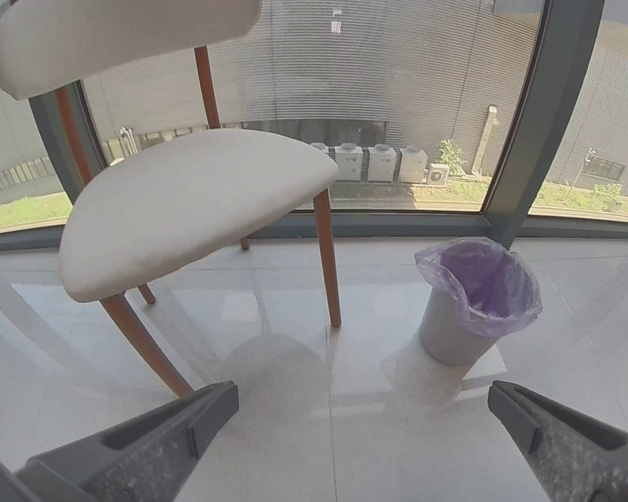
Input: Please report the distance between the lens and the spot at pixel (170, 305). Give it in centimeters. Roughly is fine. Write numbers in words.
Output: Seventy-four centimetres.
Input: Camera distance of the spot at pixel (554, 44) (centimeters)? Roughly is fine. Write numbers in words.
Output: Forty-five centimetres.
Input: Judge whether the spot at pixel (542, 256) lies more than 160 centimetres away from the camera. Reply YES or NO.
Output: NO.
